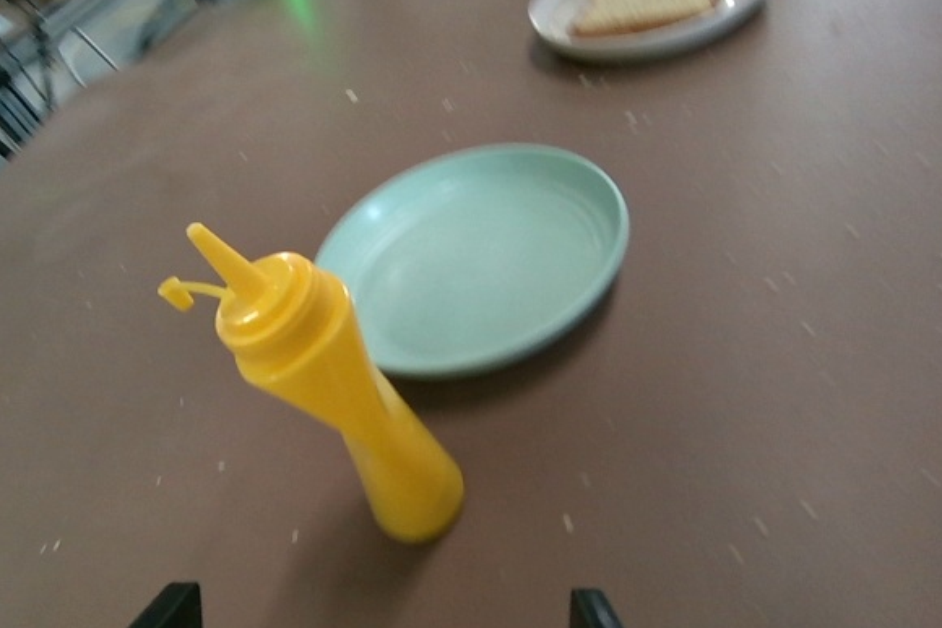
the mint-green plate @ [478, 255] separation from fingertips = 28 cm
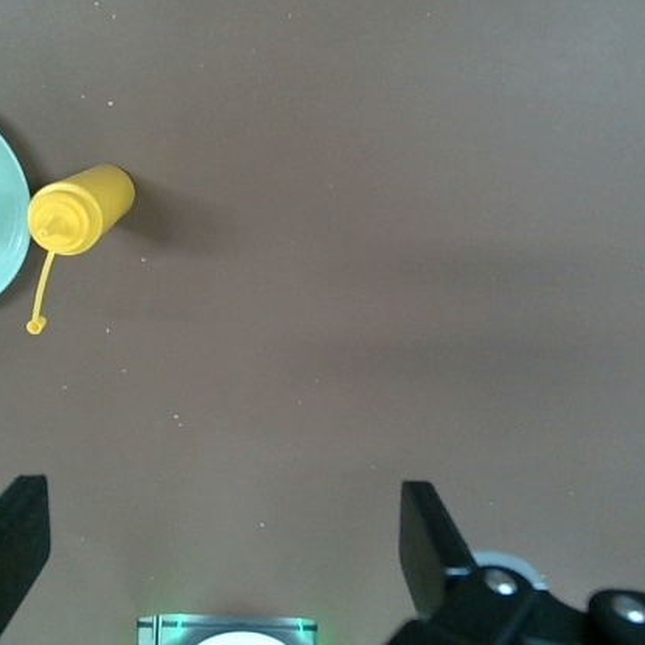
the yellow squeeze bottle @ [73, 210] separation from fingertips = 25 cm
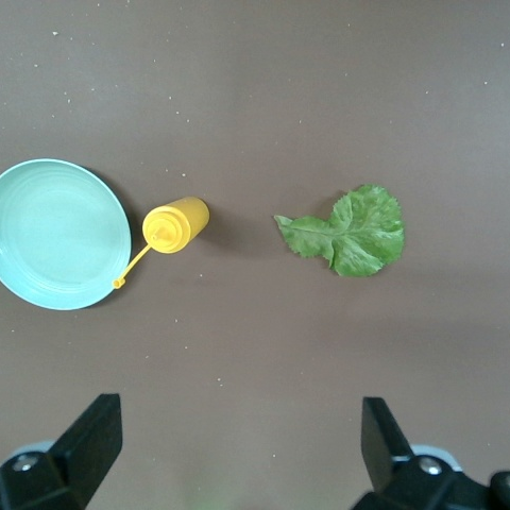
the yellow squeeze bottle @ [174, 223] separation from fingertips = 26 cm
